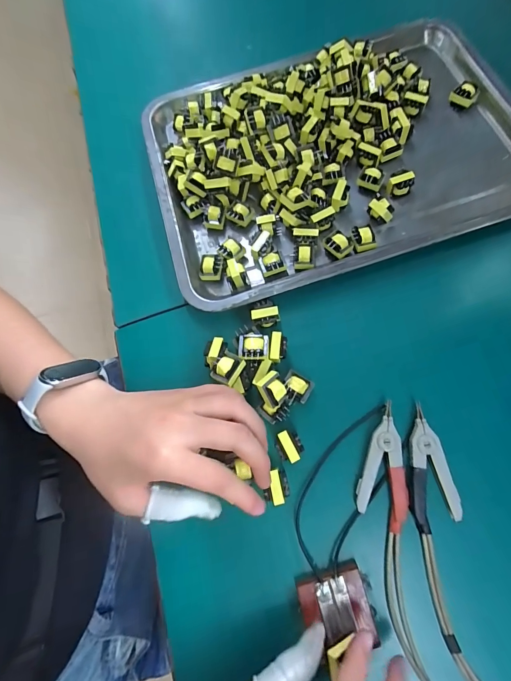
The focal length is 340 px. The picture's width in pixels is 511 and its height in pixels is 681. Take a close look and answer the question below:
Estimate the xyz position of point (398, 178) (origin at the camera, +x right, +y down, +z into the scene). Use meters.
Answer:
(0.143, -0.163, 0.322)

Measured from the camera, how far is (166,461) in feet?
0.768

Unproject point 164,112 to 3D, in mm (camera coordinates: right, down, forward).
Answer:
(-104, -268, 390)

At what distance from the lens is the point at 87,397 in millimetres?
279

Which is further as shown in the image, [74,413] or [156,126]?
[156,126]

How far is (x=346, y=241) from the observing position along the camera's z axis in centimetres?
31.5

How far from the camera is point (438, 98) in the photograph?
36.0cm

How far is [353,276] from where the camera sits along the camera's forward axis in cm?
31.7

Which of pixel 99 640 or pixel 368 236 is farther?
pixel 99 640

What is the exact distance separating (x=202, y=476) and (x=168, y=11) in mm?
677

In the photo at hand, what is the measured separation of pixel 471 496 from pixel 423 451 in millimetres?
113

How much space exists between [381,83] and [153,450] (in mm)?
411

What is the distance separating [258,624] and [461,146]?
0.486 metres

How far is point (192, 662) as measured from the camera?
0.868ft

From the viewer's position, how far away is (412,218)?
0.332 meters

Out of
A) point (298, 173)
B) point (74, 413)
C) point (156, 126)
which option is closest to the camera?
point (74, 413)

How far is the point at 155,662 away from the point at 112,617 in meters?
0.084

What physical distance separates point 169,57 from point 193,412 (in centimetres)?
80.8

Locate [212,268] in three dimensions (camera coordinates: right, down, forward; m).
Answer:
(-0.040, -0.072, 0.330)

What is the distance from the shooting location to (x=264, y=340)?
290mm

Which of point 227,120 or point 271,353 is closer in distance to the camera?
point 271,353

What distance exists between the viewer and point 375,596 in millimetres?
271

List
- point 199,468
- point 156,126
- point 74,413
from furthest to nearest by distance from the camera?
1. point 156,126
2. point 74,413
3. point 199,468
